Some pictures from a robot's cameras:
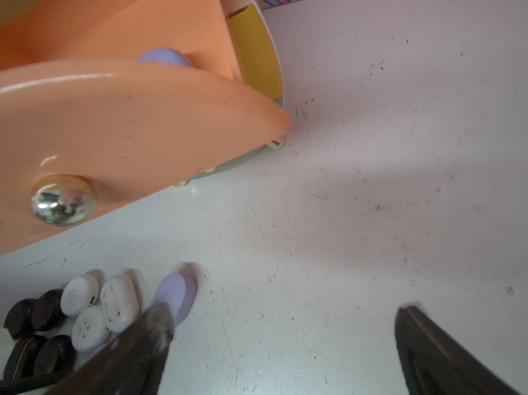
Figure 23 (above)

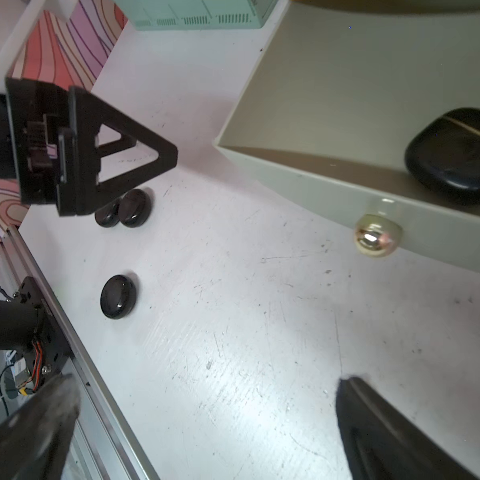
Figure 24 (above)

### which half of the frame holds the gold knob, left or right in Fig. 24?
Right.

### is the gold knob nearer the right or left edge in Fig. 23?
Left.

